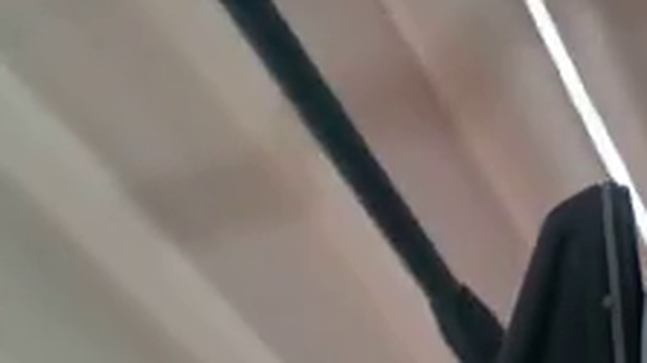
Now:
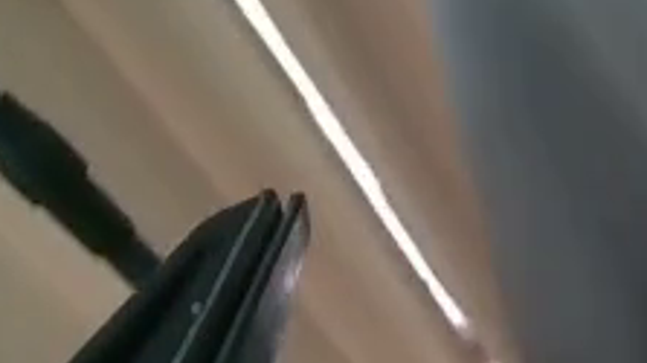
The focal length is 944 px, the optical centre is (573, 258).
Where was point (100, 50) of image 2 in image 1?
[501, 209]
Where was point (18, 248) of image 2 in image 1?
[407, 354]
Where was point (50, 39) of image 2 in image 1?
[465, 198]
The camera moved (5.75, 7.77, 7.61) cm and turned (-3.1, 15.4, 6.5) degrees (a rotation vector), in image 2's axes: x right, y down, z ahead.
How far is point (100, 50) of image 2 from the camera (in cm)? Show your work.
In image 1: (501, 209)
Lens distortion: small
With the camera's turn undone = (501, 209) rotated by (3.1, -15.4, -6.5) degrees = (225, 177)
Parallax in y = 177 - 50 = 127 px
Pixels from centre = 177 - 258 = -81 px
Depth = (focal length * move down - pixels from centre * move ahead) / parallax = (944 * 7.77 - (-81) * 7.61) / 127 = (7334.88 - (-616.41)) / 127 = 7951.29 / 127 = 62.6 cm
